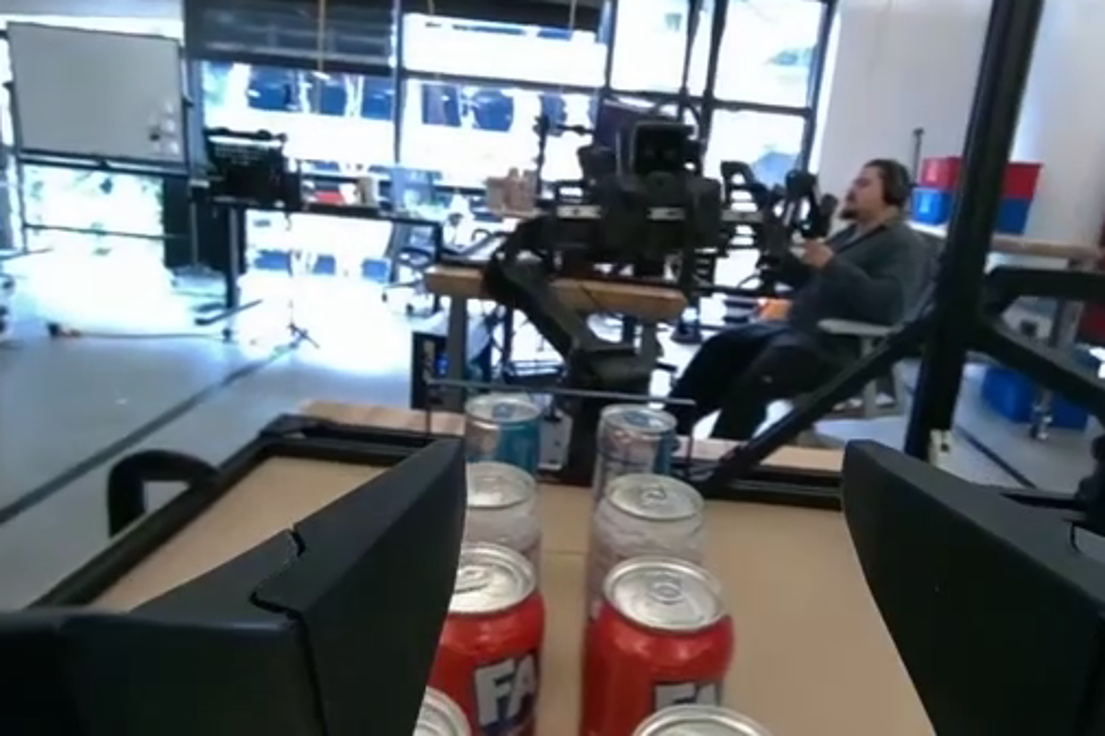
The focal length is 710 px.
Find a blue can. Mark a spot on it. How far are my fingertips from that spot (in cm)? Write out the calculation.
Where the fingertips would meet: at (655, 473), depth ~ 11.0 cm
Blue can: at (503, 416), depth ~ 47.7 cm
Ahead = object depth - fingertip depth = 47.7 - 11.0 = 36.7 cm
Right of the fingertips ~ -6.9 cm
Down from the fingertips ~ 2.6 cm
Distance = sqrt(ahead**2 + right**2 + down**2) = sqrt(36.7**2 + (-6.9)**2 + 2.6**2) = 37.4 cm
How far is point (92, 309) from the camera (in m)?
4.057
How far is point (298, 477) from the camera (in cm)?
74.3
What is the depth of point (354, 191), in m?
4.054
